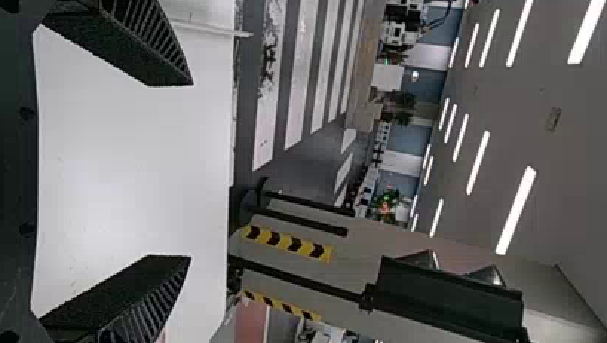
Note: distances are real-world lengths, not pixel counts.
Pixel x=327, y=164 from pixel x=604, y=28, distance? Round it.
13 ft
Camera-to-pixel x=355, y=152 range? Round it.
32 ft
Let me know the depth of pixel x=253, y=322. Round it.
12 ft
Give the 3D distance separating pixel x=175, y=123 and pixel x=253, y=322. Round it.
12 ft
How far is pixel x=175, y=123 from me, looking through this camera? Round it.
2 ft
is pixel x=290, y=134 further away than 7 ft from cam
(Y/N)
Y
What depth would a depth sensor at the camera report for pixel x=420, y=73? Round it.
46 ft
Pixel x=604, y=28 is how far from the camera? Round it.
10 ft
